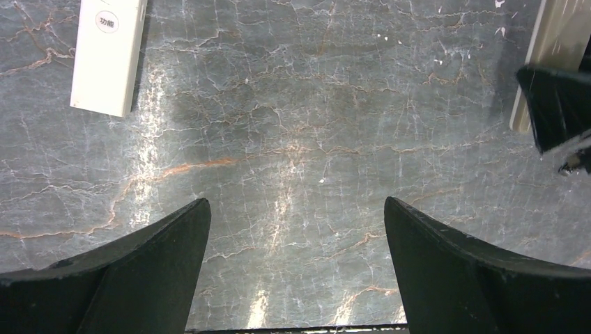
please estimate depth for the surface at (543, 65)
1: 24.6 centimetres
2: 103.1 centimetres
3: 211.3 centimetres
4: 50.4 centimetres
1
depth check: the surface at (552, 198) vs the surface at (164, 131), which is farther
1: the surface at (552, 198)
2: the surface at (164, 131)
1
Do you think the surface at (146, 110) or the surface at (539, 229) is closer to the camera?
1: the surface at (146, 110)
2: the surface at (539, 229)
1
Say which is nearer to the lens: the surface at (196, 17) or the surface at (574, 250).
1: the surface at (574, 250)
2: the surface at (196, 17)
2
How far is the surface at (196, 17) away from the surface at (543, 65)?
1: 262.4 centimetres
2: 123.8 centimetres
3: 27.6 centimetres
4: 58.4 centimetres
3
